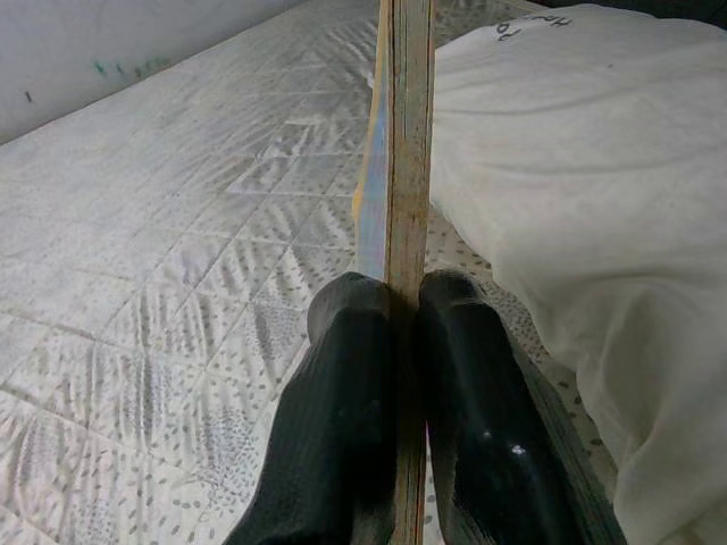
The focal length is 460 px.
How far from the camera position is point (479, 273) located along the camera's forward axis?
512mm

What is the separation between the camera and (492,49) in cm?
51.5

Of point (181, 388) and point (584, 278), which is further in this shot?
point (181, 388)

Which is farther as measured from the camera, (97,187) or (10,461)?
(97,187)

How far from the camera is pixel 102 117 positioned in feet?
3.706

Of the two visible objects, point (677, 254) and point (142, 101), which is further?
point (142, 101)

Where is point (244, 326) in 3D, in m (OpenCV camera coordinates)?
(-0.146, 0.073, 0.559)

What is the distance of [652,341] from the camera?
0.285m

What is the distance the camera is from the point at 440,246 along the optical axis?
553 millimetres

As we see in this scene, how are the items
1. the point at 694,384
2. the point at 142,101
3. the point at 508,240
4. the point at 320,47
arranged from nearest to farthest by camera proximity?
the point at 694,384 < the point at 508,240 < the point at 320,47 < the point at 142,101

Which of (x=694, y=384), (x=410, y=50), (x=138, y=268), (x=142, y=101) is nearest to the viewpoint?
(x=410, y=50)

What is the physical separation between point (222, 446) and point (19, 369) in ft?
1.222

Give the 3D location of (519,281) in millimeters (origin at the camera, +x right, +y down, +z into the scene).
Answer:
(127, 11, 374)

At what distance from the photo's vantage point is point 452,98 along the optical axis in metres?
0.493

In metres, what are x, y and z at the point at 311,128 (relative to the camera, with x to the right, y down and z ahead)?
(-0.093, -0.245, 0.810)

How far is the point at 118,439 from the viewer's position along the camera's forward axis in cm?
50.6

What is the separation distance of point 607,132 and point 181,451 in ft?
1.629

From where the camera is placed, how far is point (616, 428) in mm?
300

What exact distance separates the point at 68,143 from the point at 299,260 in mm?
837

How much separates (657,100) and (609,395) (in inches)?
9.03

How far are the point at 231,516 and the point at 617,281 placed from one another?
0.381 m

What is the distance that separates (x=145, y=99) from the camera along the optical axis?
112.8 cm

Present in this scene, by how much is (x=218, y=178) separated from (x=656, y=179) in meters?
0.665
